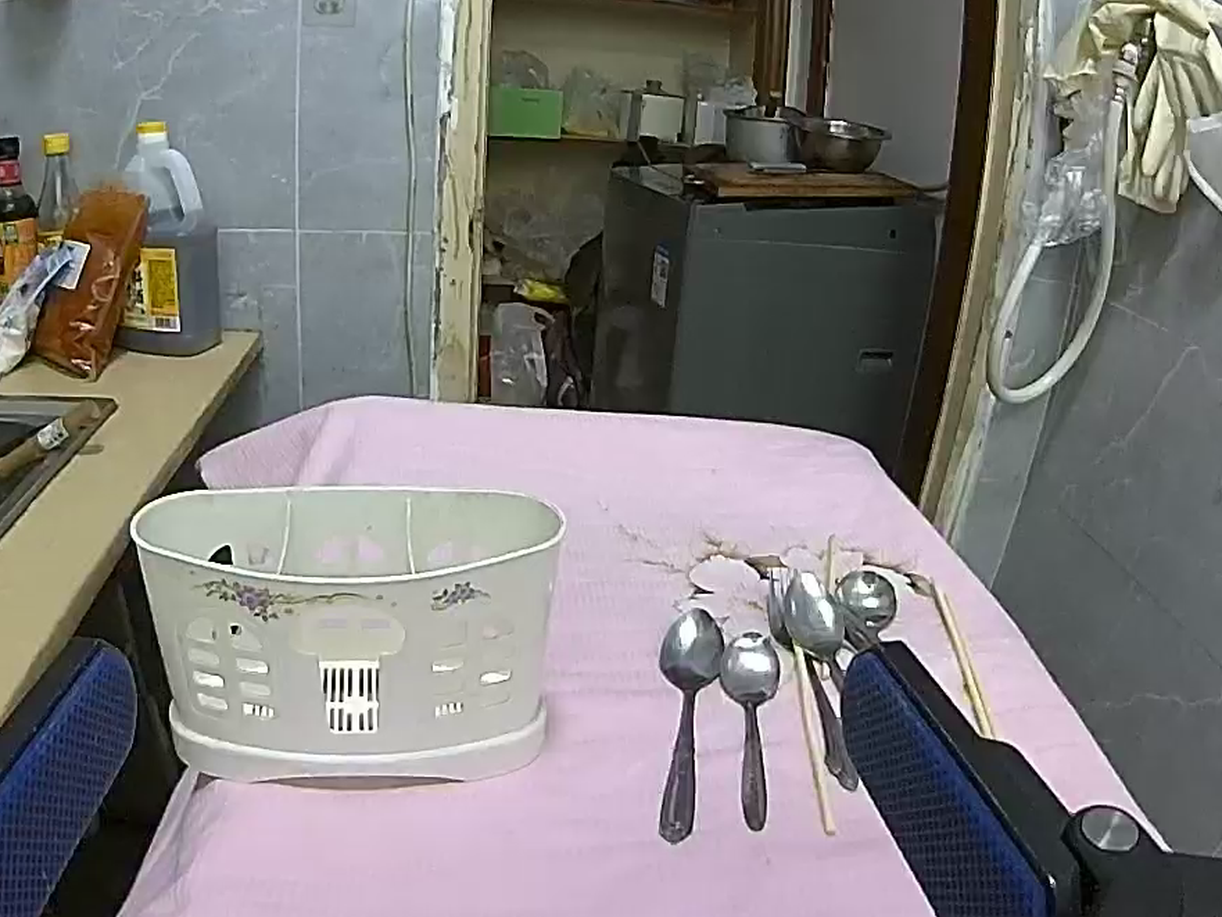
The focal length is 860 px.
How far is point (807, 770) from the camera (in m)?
0.385
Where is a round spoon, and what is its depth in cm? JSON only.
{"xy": [814, 619], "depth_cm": 46.7}
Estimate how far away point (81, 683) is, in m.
0.094
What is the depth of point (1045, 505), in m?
1.029
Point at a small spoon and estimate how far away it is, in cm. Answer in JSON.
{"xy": [691, 644], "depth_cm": 46.0}
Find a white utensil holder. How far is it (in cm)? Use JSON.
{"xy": [344, 631], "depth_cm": 34.1}
